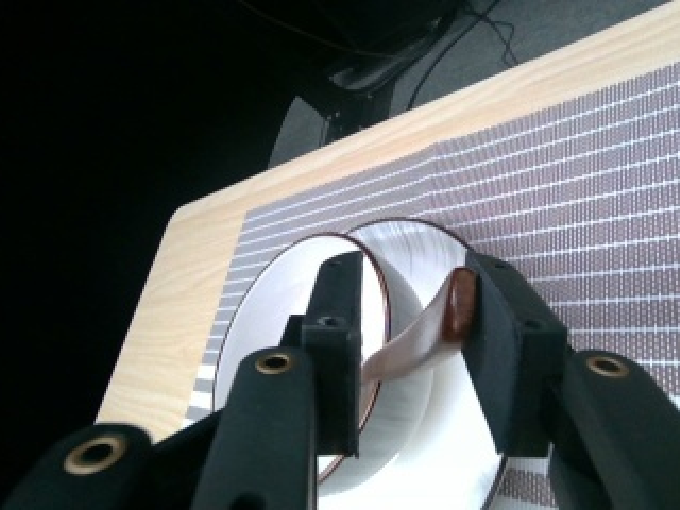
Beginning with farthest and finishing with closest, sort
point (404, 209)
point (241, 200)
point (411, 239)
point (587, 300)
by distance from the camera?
1. point (241, 200)
2. point (404, 209)
3. point (411, 239)
4. point (587, 300)

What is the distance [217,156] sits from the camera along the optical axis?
1357mm

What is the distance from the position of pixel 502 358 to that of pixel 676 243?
0.472 feet

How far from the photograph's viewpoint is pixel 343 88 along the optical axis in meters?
1.567

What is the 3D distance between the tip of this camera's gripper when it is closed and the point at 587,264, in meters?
0.128

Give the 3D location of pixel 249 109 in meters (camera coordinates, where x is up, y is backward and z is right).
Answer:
(0.452, -1.449, -0.278)

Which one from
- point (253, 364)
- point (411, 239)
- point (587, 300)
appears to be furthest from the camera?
point (411, 239)

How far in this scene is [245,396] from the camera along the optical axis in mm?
65

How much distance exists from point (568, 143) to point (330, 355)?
0.206 meters

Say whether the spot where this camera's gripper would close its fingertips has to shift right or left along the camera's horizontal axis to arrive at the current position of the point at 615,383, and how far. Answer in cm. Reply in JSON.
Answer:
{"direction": "right", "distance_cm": 2.4}

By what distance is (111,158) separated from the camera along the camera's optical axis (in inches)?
44.98

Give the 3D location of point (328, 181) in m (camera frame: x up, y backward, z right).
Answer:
(0.059, -0.376, -0.009)

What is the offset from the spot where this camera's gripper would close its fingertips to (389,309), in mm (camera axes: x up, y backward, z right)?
(-14, -62, 4)

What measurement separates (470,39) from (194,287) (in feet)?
3.940

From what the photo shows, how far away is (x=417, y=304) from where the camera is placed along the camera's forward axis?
19.4 cm

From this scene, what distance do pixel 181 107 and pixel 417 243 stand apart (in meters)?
1.209

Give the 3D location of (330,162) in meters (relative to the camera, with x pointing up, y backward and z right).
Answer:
(0.077, -0.385, -0.007)

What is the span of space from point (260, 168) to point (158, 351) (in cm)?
105.6

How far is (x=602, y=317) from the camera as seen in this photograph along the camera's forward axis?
18.5cm

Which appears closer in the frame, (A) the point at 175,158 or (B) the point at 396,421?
(B) the point at 396,421

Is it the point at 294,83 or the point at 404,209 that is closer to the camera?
the point at 404,209

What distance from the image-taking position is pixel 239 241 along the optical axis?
44.6cm

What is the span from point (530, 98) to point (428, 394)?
17.8 centimetres

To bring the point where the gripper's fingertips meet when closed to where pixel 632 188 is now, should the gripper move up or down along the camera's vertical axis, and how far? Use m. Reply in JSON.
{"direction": "up", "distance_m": 0.036}

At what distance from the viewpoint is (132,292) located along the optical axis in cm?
114.9

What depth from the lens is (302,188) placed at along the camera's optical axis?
40.1 cm
